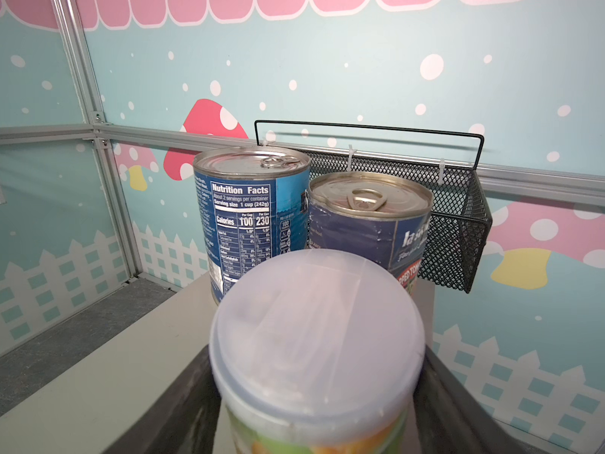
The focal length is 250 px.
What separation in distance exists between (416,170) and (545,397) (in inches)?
17.56

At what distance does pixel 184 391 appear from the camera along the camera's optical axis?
0.244 feet

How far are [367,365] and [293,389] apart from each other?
2.2 centimetres

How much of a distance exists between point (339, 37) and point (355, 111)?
10.8cm

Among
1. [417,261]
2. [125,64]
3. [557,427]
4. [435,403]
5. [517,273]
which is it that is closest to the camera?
[435,403]

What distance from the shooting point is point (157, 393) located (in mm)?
158

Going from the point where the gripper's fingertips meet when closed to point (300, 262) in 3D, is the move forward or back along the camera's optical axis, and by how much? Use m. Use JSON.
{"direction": "forward", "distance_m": 0.018}

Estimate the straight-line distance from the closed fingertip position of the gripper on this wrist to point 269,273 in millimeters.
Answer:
36

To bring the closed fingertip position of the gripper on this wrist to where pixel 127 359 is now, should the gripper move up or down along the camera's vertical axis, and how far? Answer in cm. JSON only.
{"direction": "down", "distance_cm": 3.5}

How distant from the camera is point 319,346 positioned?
7.8 cm

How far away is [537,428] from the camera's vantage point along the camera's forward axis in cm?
45.8

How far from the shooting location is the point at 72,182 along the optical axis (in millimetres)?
700

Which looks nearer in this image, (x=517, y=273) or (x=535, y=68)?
(x=535, y=68)

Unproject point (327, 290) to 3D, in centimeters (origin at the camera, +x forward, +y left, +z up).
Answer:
(9.8, -1.0, -2.3)

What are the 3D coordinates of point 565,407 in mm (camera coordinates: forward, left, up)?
(422, -453, -290)

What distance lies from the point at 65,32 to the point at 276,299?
0.876m

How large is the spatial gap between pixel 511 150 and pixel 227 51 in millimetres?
514

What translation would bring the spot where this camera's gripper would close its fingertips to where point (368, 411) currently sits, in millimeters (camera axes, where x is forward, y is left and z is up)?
(-30, -13, 3)

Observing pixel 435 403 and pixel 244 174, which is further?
pixel 244 174

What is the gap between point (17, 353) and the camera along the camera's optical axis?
60.1 centimetres

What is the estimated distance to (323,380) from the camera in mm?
70

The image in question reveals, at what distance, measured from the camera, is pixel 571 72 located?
0.286 meters

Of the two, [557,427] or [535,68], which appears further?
[557,427]

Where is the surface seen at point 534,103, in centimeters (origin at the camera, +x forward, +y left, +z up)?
(31.1, -30.7, 15.2)

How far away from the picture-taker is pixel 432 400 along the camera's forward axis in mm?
77

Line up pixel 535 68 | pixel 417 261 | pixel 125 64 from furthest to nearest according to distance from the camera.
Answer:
pixel 125 64 → pixel 535 68 → pixel 417 261

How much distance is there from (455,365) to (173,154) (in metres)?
0.769
